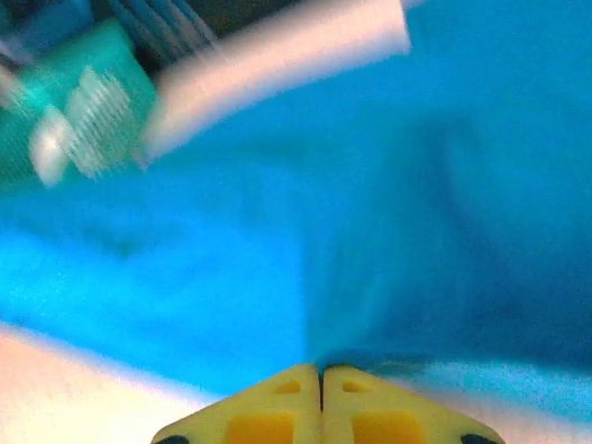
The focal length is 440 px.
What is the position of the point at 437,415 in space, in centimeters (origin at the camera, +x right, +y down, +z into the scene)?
(2.2, 3.0, 6.8)

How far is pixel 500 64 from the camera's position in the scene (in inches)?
13.24

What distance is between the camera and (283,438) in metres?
0.072

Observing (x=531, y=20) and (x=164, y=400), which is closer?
(x=531, y=20)

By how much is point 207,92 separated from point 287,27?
0.145 m

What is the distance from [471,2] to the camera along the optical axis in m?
0.391

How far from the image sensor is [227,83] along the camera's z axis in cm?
61.4

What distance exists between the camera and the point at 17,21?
70.2 cm

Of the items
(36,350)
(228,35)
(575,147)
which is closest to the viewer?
(575,147)

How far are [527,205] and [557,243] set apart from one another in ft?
0.099

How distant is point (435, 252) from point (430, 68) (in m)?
0.188

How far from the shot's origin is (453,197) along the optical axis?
0.281 m

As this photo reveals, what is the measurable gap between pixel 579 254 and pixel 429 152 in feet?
0.382

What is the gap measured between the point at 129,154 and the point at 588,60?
1.849 ft

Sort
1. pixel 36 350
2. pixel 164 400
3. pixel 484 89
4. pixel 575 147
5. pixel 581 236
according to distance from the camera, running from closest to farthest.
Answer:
pixel 581 236, pixel 575 147, pixel 484 89, pixel 164 400, pixel 36 350

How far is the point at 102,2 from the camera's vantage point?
641 mm

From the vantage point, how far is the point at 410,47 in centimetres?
40.2

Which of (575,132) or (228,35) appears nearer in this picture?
(575,132)

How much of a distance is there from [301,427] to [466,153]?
0.891 feet

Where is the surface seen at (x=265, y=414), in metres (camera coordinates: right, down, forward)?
(-0.005, 0.031, 0.072)

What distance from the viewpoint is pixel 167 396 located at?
1.367 ft

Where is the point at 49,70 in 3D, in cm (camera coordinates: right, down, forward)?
(-41.8, -25.8, 76.3)

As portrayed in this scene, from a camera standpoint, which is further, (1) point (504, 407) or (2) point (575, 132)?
(2) point (575, 132)
